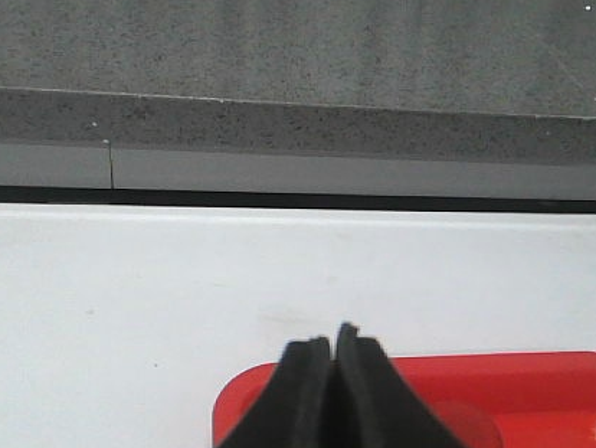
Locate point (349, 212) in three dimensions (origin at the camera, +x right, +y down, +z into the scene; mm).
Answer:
(42, -9, 576)

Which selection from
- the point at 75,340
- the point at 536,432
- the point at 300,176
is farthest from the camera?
the point at 300,176

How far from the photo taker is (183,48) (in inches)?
22.27

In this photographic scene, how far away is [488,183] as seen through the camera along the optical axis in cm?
58.7

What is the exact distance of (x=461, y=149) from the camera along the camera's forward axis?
1.803ft

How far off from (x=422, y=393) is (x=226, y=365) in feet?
0.394

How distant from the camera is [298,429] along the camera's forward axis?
0.284 ft

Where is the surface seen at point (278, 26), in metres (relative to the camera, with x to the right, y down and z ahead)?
(-0.017, -0.173, 0.622)

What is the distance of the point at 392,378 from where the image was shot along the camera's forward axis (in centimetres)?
10.1

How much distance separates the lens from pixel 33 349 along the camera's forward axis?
435mm

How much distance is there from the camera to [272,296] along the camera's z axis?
49.0 centimetres

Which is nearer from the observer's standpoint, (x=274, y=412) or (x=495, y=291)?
(x=274, y=412)

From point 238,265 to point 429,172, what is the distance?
7.03 inches

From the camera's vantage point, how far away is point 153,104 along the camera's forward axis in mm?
503

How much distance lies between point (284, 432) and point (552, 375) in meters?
0.368

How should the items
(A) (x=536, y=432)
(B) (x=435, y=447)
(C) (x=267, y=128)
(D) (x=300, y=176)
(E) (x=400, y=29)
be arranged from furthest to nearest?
(E) (x=400, y=29) → (D) (x=300, y=176) → (C) (x=267, y=128) → (A) (x=536, y=432) → (B) (x=435, y=447)

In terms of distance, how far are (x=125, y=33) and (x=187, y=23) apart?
0.182 feet

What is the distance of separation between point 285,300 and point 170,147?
0.476 ft

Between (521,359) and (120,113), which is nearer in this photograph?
(521,359)

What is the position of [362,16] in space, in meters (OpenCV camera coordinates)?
(0.060, -0.195, 0.661)

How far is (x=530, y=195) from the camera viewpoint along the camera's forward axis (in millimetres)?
599

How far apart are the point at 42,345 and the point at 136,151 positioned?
0.529 feet

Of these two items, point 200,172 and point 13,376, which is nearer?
point 13,376
